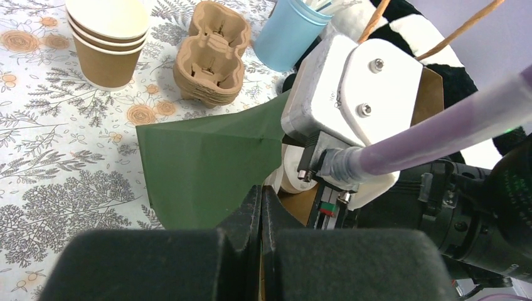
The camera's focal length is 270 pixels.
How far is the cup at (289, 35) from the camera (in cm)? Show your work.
True size ≈ 10.0 cm
Endpoints: (266, 22), (308, 46)
Size in the image = √((308 − 266)² + (46 − 22)²) = 48 px
Distance from the camera = focal length × true size ÷ size in the image = 270 × 10.0 ÷ 48 = 56.2 cm
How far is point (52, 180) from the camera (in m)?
0.31
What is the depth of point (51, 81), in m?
0.36
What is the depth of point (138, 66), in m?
0.44
